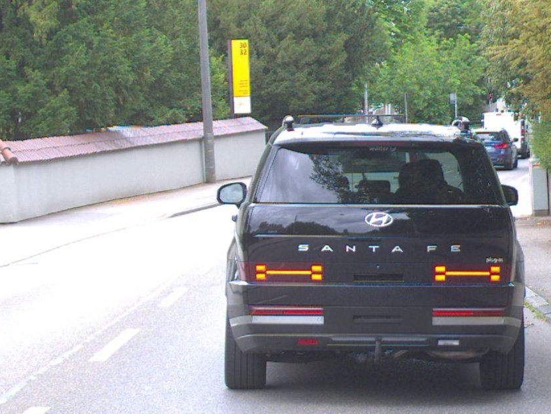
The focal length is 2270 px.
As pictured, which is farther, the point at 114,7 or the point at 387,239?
the point at 114,7

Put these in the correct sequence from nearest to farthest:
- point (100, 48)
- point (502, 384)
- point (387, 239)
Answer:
point (387, 239), point (502, 384), point (100, 48)

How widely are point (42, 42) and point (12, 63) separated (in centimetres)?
173

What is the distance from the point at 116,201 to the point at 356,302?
45.8 metres

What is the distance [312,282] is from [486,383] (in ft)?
4.86

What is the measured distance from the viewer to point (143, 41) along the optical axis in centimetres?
6183

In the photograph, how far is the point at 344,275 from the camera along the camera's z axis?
43.0 feet

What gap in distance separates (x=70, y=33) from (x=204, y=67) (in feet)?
54.7

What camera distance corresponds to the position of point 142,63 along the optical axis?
59339mm

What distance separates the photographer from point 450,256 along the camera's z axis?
43.2 feet

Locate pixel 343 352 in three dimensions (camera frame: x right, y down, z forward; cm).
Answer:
(40, 84, 1321)

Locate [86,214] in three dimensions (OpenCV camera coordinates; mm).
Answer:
(-4624, 176, 55797)

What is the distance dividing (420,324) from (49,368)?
4.99 meters

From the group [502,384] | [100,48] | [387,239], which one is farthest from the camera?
[100,48]

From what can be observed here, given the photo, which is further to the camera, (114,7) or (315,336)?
(114,7)

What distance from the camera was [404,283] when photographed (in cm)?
1318

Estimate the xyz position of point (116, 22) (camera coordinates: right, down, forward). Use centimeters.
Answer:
(-427, -495, 6135)

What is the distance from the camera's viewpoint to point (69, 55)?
198 feet

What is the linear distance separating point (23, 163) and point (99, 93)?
7401 millimetres

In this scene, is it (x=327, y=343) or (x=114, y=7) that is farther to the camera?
(x=114, y=7)

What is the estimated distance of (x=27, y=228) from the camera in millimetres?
51583

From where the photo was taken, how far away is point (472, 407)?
14.5 m

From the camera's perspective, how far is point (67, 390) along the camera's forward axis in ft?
50.7
